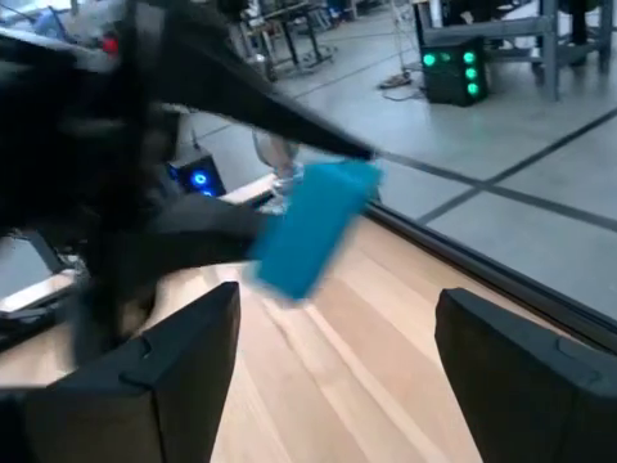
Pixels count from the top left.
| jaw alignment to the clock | Left 7 millimetres, up 21 millimetres. |
